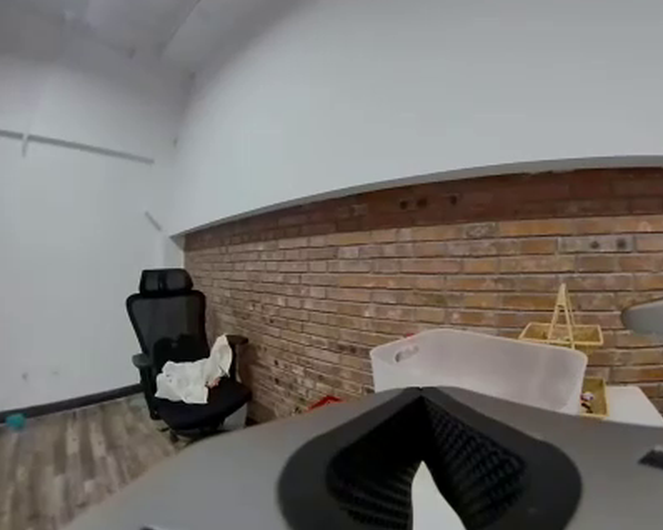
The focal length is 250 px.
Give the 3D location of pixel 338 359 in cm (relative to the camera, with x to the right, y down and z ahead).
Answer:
(2.1, 41.0, 107.2)

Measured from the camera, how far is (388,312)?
0.904 m

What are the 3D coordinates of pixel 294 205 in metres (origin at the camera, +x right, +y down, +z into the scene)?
(-0.177, -0.270, 1.172)

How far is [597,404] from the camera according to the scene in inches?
13.20

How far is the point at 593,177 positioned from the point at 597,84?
27.0cm

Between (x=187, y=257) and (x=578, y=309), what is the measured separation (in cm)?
273.8

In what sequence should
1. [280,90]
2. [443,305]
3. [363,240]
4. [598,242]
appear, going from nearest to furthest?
1. [598,242]
2. [443,305]
3. [363,240]
4. [280,90]

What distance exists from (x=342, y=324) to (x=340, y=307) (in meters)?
0.071

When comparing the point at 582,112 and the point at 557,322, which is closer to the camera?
the point at 582,112

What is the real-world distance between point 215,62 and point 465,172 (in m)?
2.395

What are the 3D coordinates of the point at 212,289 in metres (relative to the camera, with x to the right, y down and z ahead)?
(-0.909, 0.179, 1.928)

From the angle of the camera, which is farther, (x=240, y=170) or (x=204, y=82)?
(x=204, y=82)

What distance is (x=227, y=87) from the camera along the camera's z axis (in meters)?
1.597

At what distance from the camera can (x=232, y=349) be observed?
4.918 ft

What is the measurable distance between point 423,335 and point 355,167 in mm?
600

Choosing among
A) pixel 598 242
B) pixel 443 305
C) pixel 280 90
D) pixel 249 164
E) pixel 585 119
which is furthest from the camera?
pixel 249 164

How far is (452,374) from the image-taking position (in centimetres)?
53.8

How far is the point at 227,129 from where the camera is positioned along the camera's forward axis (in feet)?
4.975

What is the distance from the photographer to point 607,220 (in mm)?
420

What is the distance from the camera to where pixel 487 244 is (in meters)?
0.667

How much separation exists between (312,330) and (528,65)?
50.95 inches

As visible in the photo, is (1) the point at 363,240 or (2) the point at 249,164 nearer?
(1) the point at 363,240

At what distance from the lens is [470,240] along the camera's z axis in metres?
0.702
